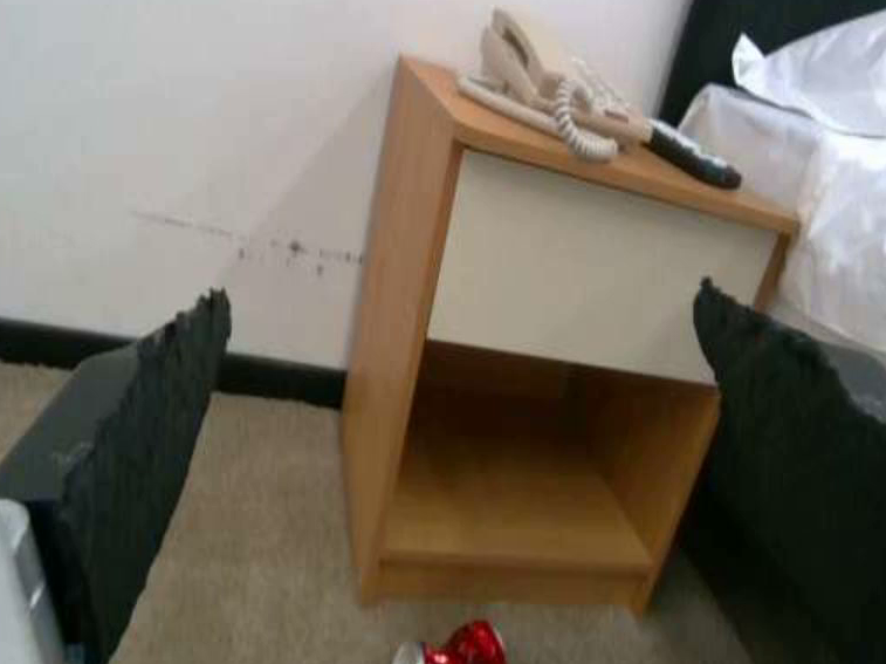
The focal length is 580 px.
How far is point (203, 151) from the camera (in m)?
0.78
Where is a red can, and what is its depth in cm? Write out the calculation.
Pixel: (471, 661)
Opposite edges: (396, 655), (505, 652)
Apparent size = sqrt((505 - 396)^2 + (655 - 652)^2) = 109 px
Real size ≈ 12.0 cm
Depth = focal length * real size / apparent size = 580 * 12.0 / 109 = 63.9 cm
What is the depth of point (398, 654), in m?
0.62
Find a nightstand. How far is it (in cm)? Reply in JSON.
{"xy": [533, 397], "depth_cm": 97.3}
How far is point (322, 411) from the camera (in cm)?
94.0
